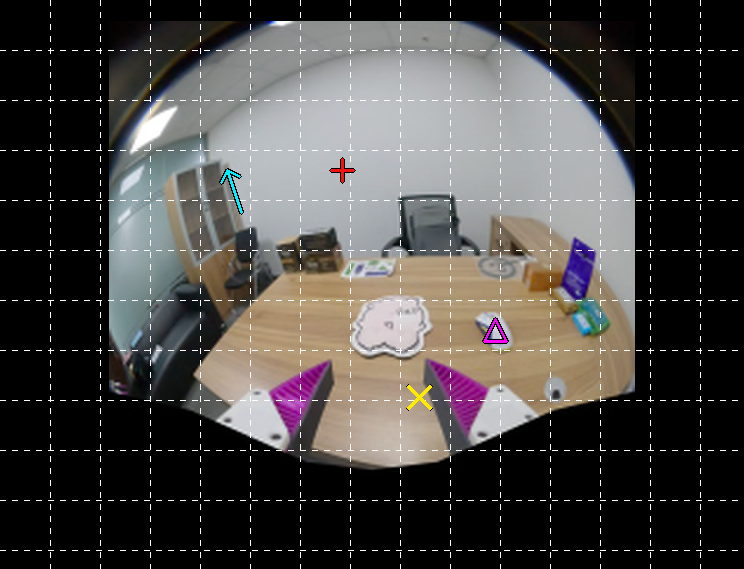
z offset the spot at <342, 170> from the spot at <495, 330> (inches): 51.0
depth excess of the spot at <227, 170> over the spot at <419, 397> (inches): 58.6
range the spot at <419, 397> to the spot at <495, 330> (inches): 8.8
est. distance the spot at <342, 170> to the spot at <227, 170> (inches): 65.2
